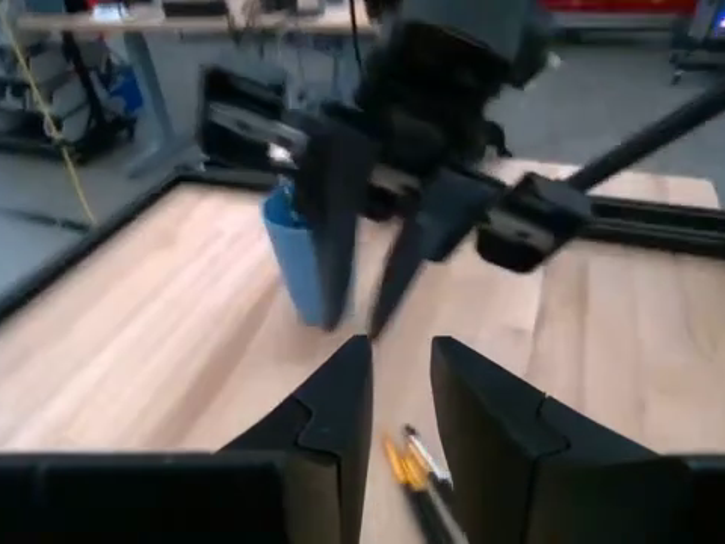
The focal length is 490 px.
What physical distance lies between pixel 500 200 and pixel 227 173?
565 millimetres

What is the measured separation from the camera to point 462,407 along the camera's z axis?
8.1 centimetres

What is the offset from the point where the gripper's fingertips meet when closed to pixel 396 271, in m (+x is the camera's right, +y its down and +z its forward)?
(0.004, -0.020, 0.084)

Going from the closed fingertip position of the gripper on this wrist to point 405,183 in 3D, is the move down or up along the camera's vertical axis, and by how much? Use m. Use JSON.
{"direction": "up", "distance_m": 0.060}

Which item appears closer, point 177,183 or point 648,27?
point 177,183

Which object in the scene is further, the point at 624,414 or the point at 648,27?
the point at 648,27

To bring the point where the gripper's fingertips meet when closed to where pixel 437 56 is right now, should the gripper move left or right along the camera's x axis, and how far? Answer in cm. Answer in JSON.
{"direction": "right", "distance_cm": 2.0}

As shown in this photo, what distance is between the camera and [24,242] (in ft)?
7.298

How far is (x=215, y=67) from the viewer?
0.649 feet

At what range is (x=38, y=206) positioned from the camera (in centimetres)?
247.7

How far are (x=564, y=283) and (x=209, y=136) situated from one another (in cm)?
40.7

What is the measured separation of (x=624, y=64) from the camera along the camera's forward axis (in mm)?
3482

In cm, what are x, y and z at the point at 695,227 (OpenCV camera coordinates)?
(37.7, -5.0, 55.1)

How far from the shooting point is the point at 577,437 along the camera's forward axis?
0.062 metres

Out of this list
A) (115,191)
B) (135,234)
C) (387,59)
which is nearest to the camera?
(387,59)

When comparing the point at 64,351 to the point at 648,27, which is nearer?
the point at 64,351

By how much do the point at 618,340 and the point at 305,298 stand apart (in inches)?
11.40

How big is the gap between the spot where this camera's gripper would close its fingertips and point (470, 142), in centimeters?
14.2

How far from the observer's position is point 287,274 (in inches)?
17.45

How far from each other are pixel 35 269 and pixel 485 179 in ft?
1.810

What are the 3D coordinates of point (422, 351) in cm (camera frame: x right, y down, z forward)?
(5.5, 7.3, 44.9)

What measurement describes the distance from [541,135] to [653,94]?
96.1 centimetres

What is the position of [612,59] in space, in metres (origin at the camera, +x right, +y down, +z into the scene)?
(1.833, -1.557, 3.584)

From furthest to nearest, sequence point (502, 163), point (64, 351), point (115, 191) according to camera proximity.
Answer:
point (115, 191)
point (502, 163)
point (64, 351)

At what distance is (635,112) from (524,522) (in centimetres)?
334.4

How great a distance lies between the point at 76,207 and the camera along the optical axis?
2437 mm

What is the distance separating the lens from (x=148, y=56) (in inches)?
101.85
